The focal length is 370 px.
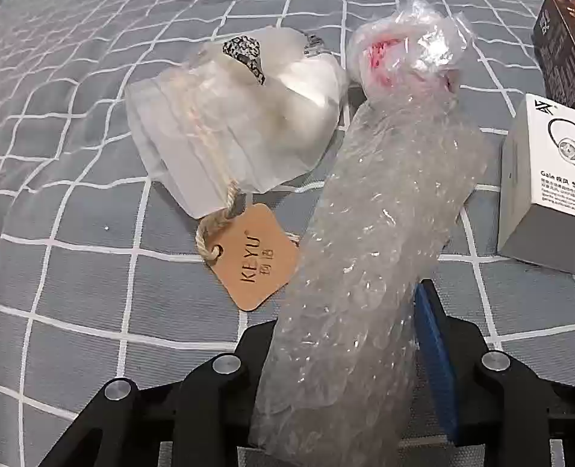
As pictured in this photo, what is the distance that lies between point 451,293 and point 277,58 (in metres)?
0.13

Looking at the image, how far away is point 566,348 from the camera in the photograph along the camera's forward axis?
11.0cm

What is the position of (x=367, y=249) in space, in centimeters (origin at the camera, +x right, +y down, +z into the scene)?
(2.3, 0.5, 10.5)

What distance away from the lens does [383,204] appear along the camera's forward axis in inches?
4.42

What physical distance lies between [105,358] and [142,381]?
1.9 centimetres

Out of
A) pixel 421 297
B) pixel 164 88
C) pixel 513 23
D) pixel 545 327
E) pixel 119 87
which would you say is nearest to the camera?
pixel 421 297

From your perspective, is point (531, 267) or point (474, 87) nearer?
point (531, 267)

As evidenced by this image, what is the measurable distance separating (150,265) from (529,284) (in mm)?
159

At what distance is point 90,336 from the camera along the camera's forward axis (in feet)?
0.43

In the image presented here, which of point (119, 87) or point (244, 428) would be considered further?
point (119, 87)

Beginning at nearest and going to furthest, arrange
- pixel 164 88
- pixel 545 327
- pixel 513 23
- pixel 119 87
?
1. pixel 545 327
2. pixel 164 88
3. pixel 119 87
4. pixel 513 23

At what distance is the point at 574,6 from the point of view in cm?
17.2

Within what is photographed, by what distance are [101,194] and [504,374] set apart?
18.0 cm

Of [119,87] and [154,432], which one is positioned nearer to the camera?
[154,432]

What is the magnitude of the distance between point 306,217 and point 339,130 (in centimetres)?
5.4

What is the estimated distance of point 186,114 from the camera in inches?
5.93

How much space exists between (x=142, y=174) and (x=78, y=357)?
91 mm

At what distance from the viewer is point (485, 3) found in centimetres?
27.5

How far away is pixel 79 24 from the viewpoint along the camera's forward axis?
0.32m

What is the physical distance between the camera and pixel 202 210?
0.449ft

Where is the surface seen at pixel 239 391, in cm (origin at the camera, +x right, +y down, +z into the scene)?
(-1.2, 3.5, 7.7)

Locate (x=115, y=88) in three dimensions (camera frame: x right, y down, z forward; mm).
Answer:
(-122, -94, 221)

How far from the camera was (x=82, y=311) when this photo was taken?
137 mm
